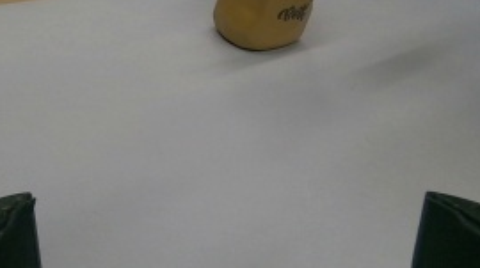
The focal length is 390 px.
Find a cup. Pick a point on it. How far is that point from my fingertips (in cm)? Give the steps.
Where the fingertips would meet: at (218, 208), depth ≈ 11.4 cm
Cup: at (264, 6), depth ≈ 30.5 cm
Ahead = object depth − fingertip depth = 30.5 − 11.4 = 19.1 cm
Right of the fingertips ≈ 5.3 cm
Down from the fingertips ≈ -14.8 cm
Total distance = √(ahead² + right² + down²) = √(19.1² + 5.3² + (-14.8)²) = 24.7 cm
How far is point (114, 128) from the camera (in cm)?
24.0
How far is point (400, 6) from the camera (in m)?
0.46
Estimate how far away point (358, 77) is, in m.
0.32
